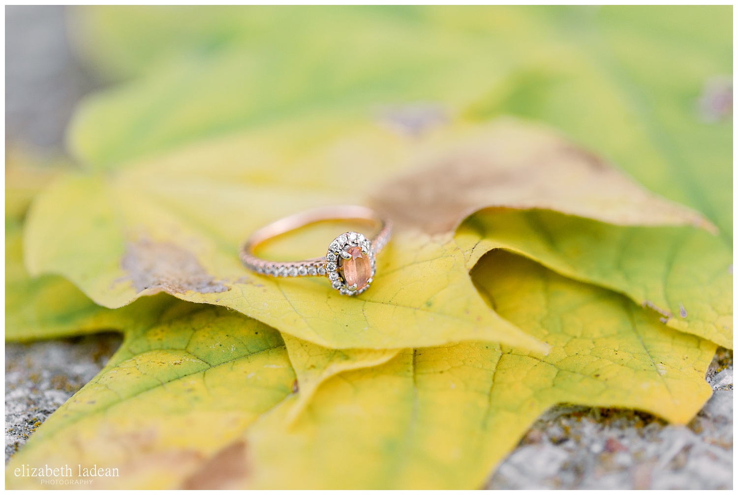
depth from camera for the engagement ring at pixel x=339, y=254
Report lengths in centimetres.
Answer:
11.7
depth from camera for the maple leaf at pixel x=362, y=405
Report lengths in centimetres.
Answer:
9.8
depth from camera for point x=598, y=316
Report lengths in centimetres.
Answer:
11.3
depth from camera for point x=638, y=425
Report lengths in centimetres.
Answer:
10.0
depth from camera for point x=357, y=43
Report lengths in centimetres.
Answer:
17.3
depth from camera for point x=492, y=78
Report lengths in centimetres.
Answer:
15.8
